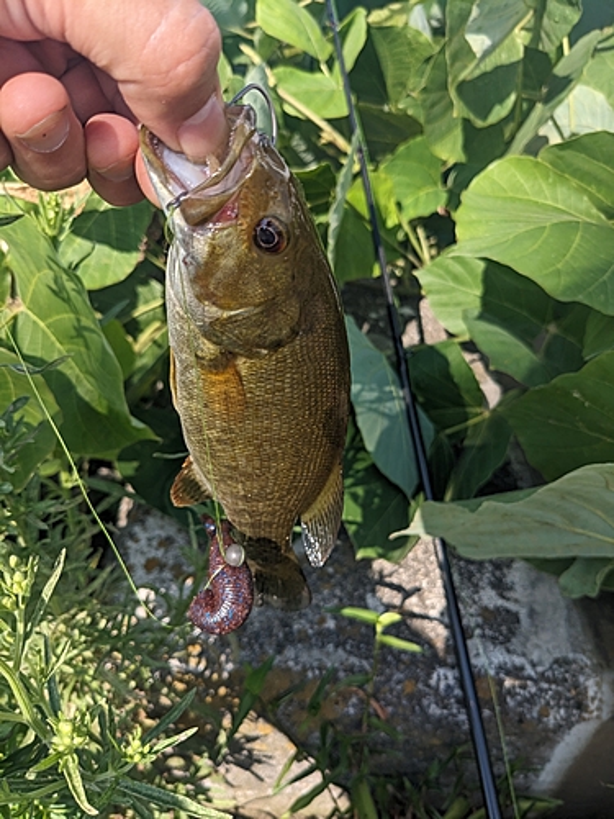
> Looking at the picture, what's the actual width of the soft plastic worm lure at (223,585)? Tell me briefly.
Close to 15 mm.
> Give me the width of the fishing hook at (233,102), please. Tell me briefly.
I'd put it at 17 mm.
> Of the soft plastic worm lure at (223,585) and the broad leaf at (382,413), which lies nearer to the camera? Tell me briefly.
The closer one is the soft plastic worm lure.
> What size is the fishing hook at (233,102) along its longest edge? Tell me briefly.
About 48 mm, I think.
